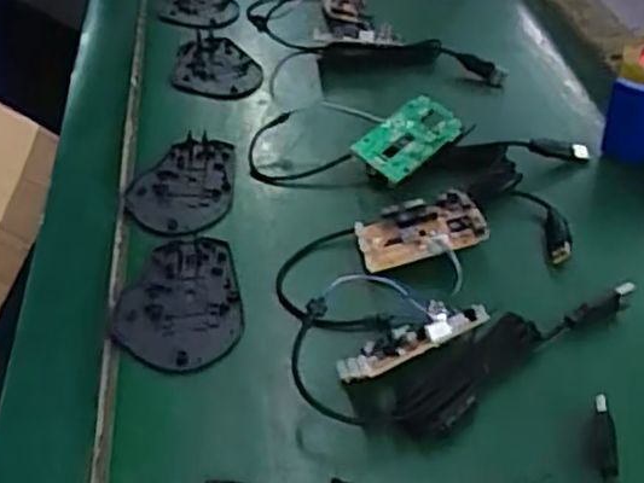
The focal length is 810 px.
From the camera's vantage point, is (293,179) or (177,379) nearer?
(177,379)

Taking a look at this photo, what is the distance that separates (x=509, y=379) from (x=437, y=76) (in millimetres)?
349

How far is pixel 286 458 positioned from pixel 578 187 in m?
0.327

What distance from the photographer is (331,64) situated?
743 millimetres

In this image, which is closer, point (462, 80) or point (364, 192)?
point (364, 192)

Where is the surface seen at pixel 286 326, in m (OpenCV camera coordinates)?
(-0.021, 0.051, 0.485)

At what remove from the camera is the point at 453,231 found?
1.676 feet

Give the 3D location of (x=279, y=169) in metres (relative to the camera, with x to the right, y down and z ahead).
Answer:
(-0.031, -0.054, 0.607)

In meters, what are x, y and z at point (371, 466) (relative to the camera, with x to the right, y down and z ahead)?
(0.025, 0.112, 0.404)

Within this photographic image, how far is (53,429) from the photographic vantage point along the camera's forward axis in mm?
449

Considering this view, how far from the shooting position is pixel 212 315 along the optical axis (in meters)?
0.481

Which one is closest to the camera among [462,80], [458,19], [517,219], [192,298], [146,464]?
[146,464]

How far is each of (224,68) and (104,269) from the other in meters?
0.287

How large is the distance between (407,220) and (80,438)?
23.4cm

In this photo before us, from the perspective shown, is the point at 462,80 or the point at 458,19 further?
the point at 458,19

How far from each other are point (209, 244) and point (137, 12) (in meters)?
0.462

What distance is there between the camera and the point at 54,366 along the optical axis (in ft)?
1.518

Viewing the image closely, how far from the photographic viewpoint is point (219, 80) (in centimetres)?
73.0

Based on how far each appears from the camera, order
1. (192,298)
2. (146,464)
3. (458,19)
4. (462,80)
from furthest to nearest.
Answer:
1. (458,19)
2. (462,80)
3. (192,298)
4. (146,464)

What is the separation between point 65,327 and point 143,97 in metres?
0.326

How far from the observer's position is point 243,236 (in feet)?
1.786

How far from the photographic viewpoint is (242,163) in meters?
0.609

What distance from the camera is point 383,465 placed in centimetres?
40.4
